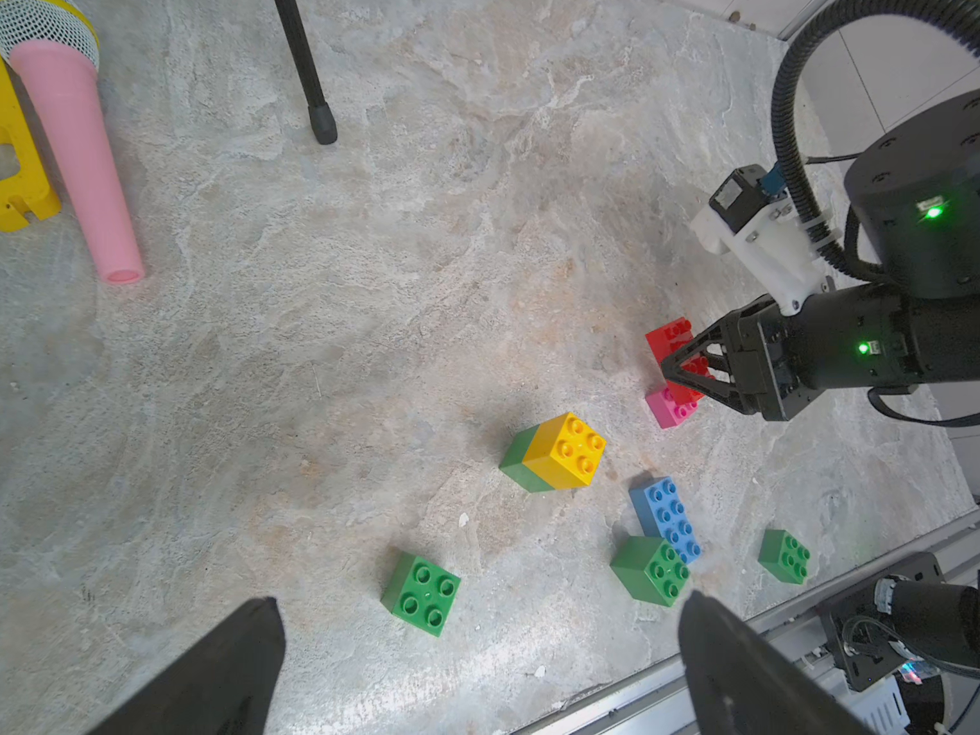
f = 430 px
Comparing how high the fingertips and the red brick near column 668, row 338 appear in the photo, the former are lower.
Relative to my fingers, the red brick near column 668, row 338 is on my right.
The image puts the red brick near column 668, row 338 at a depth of 37.2 cm.
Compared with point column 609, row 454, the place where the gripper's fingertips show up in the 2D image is lower.
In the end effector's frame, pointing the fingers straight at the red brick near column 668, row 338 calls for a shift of 16.2 cm right and 5.8 cm down.
